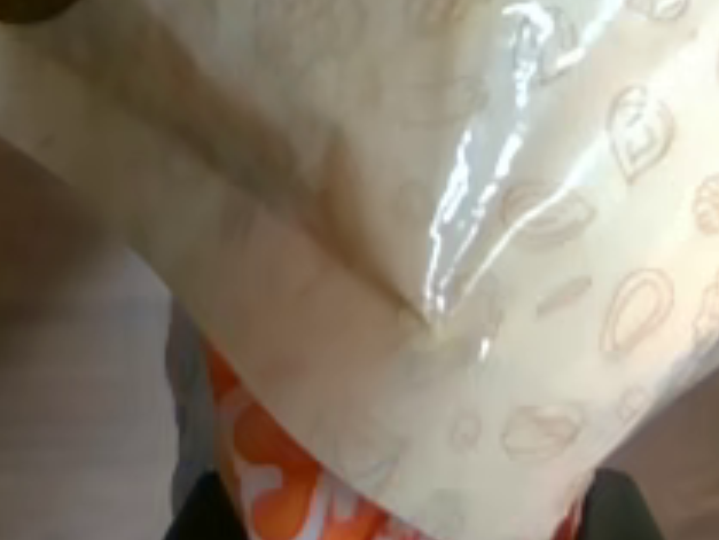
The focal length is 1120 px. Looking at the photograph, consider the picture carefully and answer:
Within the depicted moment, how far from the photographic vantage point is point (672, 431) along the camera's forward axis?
1.711ft

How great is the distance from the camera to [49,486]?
452 mm

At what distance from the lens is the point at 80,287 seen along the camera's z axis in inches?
17.71

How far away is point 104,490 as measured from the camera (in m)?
0.46
